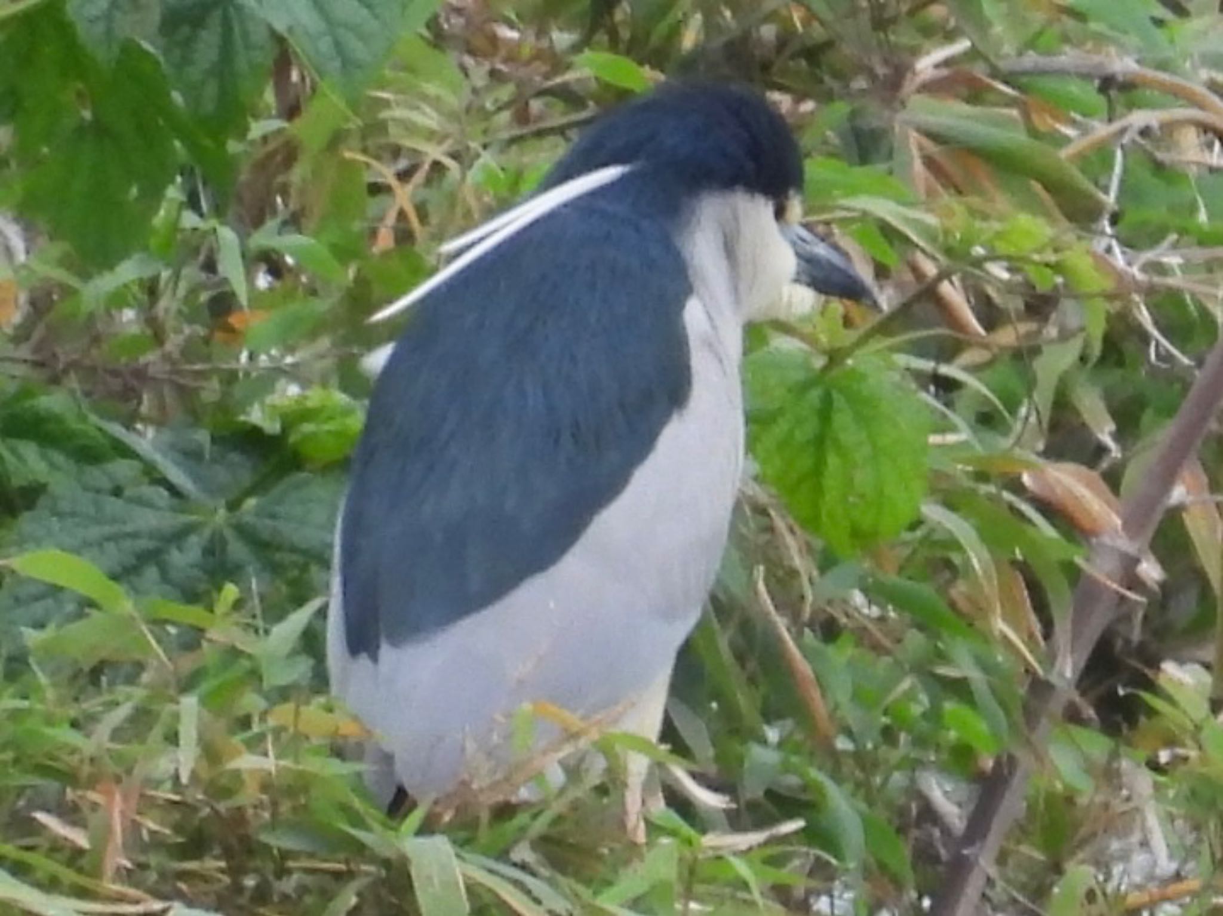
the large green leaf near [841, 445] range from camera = 1.83 metres.
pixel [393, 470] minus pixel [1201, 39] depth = -0.36 metres.
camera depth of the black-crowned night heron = 1.90 metres.
